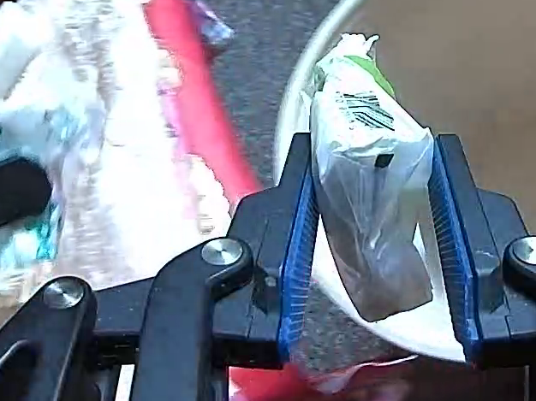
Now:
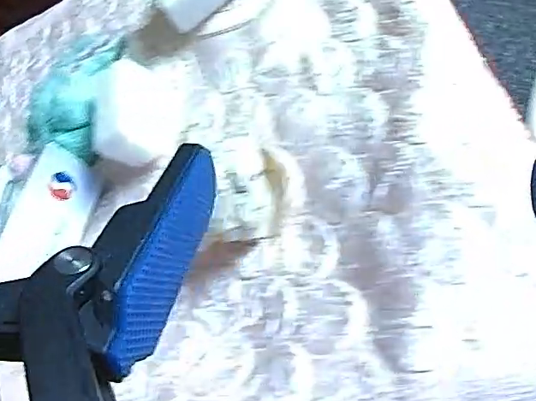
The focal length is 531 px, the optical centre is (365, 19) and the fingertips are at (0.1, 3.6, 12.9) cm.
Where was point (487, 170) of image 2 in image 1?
[143, 227]
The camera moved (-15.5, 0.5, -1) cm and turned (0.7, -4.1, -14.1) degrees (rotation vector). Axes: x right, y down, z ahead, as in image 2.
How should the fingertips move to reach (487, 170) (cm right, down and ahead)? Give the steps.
Match in image 1: (143, 227)
Lens distortion: too large to triangulate
Depth by eye ≈ 20.7 cm
Right of the camera ≈ 5.0 cm
Down from the camera ≈ 6.2 cm
Offset = (right, down, depth) - fingertips = (5.0, 6.2, 20.7) - (0.1, 3.6, 12.9) = (4.9, 2.6, 7.8) cm
Between the fingers? no
